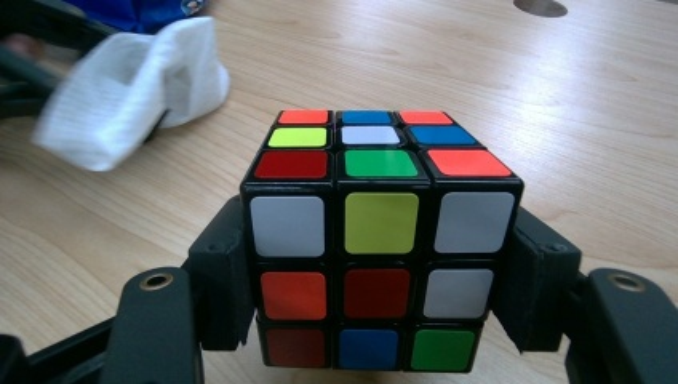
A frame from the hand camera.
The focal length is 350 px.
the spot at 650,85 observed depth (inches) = 9.7
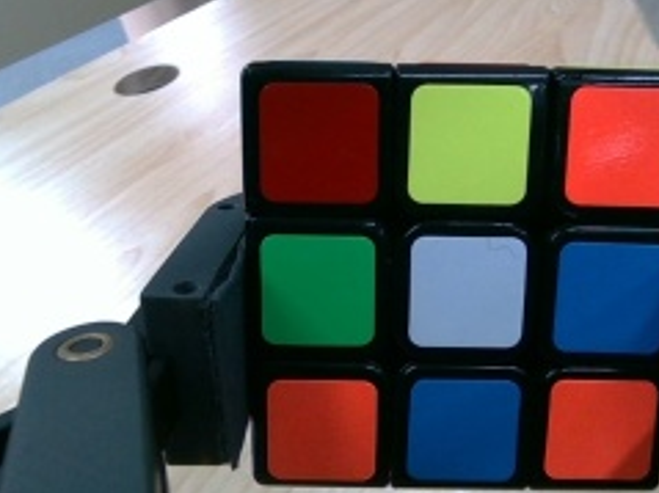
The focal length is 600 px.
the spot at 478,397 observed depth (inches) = 3.2
